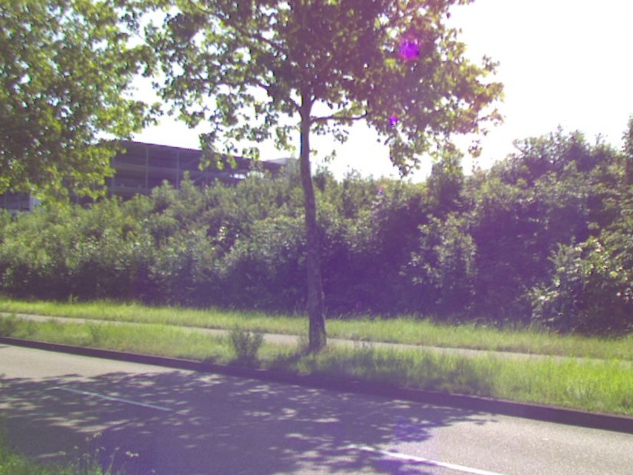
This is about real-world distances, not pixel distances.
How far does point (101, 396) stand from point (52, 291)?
34.1 meters

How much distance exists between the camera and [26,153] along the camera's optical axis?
75.4 ft

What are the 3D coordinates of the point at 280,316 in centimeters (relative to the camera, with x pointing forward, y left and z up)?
(2956, 128, -280)

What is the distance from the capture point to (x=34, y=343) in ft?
64.0

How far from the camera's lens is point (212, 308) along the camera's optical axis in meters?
33.7

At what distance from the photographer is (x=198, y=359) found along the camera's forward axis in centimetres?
1499

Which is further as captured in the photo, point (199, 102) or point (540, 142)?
point (540, 142)

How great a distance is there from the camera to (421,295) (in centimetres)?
2738

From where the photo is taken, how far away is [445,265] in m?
25.8

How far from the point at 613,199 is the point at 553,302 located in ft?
25.1

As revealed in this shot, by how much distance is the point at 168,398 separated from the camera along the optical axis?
1125 centimetres

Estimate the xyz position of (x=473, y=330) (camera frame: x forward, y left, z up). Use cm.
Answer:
(2301, -453, -258)

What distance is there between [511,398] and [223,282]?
25084mm

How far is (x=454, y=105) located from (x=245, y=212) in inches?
959

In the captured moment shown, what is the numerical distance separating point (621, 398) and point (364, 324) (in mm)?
14603

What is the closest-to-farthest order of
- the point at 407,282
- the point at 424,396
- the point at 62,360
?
the point at 424,396 < the point at 62,360 < the point at 407,282

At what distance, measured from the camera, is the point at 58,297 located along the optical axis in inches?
1705

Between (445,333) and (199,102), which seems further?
(445,333)

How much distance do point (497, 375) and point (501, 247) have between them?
49.4 feet

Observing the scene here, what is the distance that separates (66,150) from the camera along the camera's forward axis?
27364 mm

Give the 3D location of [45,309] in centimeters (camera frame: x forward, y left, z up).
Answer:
(3853, 1265, -330)

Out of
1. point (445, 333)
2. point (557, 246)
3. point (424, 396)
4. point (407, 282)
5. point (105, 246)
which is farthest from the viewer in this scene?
point (105, 246)

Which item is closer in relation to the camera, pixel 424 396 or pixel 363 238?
pixel 424 396
